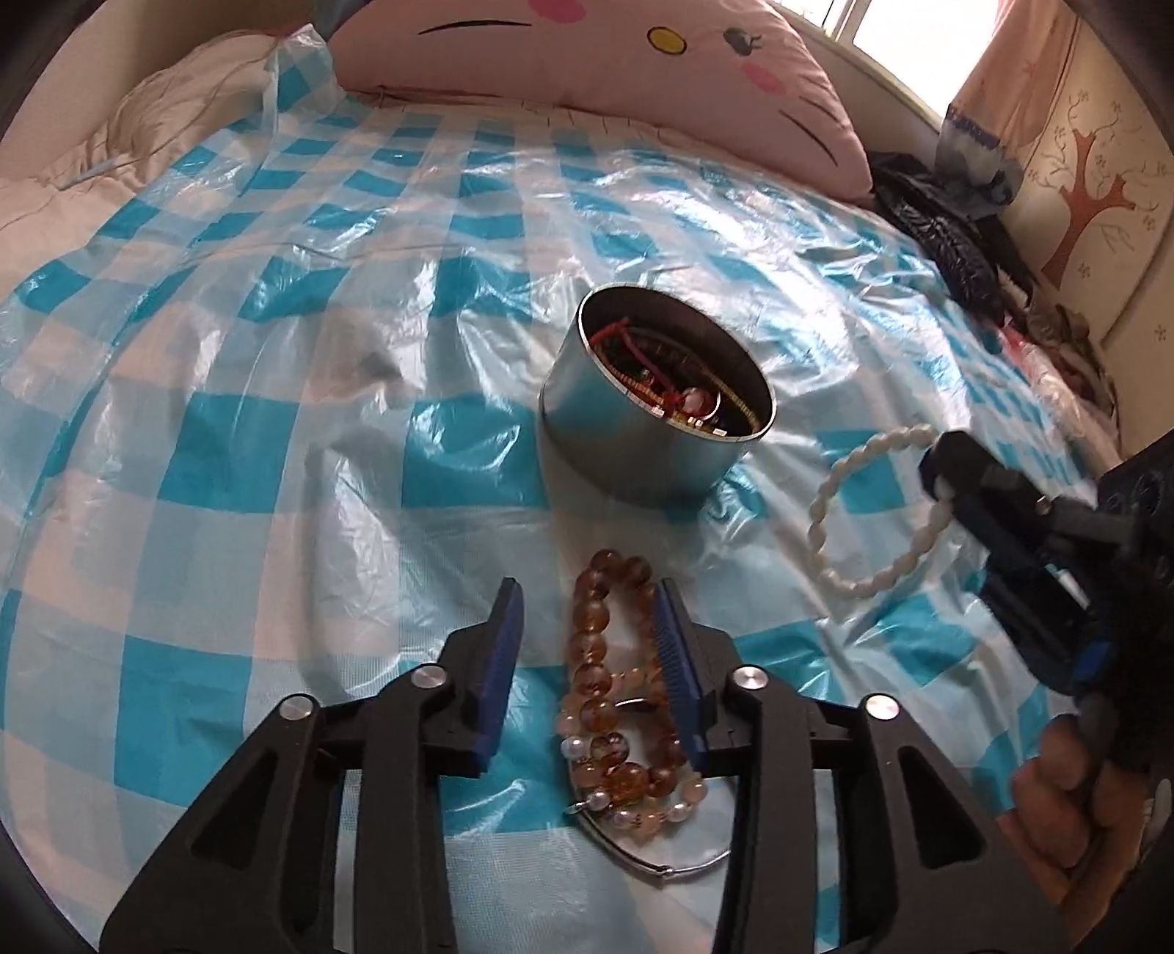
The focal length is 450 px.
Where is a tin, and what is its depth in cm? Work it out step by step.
Position in the image: (630, 456)
Endpoints: (569, 328), (730, 468)
Span in the image = √((730 − 569)² + (468 − 328)²) = 213 px
True span ≈ 8.7 cm
Depth = focal length × true span / span in the image = 450 × 8.7 / 213 = 18.4 cm
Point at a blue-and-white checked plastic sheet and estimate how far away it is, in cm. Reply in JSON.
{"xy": [293, 439], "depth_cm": 15.8}
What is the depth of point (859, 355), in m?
0.290
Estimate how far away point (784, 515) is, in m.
0.210
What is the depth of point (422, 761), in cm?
5.4
